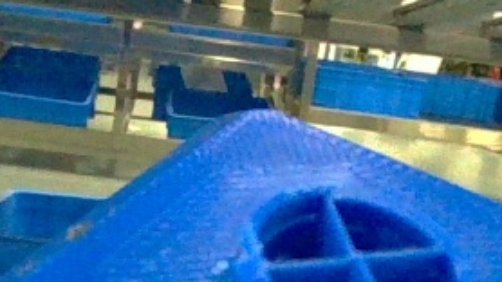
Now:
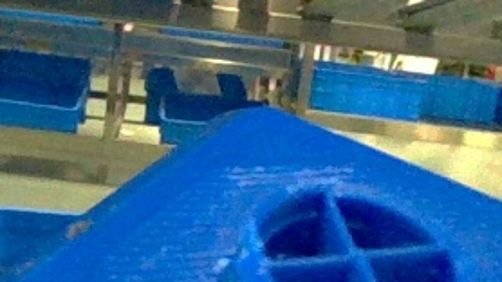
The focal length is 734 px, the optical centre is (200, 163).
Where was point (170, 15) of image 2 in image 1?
[181, 13]
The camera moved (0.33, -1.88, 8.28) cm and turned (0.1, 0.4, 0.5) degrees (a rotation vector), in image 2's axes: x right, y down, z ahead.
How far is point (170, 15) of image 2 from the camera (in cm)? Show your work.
Match in image 1: (181, 13)
Lens distortion: small
With the camera's turn undone = (181, 13) rotated by (-0.1, -0.4, -0.5) degrees = (175, 14)
Disparity in x = 175 - 170 = 5 px, too small to triangulate
Estimated depth ~ 101.4 cm
